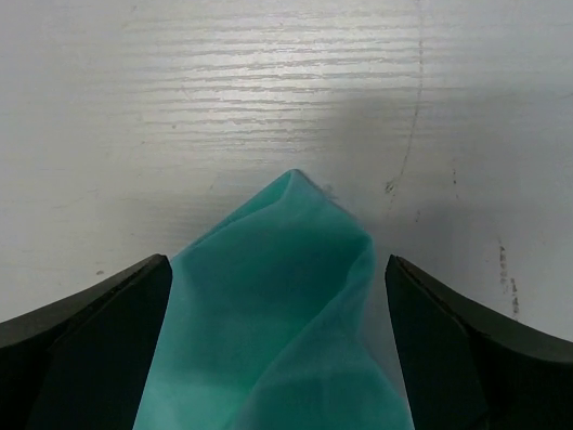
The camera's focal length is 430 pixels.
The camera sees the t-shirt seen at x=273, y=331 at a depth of 0.16 m.
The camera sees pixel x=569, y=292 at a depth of 0.15 m.
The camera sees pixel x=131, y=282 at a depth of 0.12 m.
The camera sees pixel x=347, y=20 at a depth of 0.14 m.
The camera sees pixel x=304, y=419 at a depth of 0.15 m.
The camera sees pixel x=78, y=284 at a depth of 0.18 m.
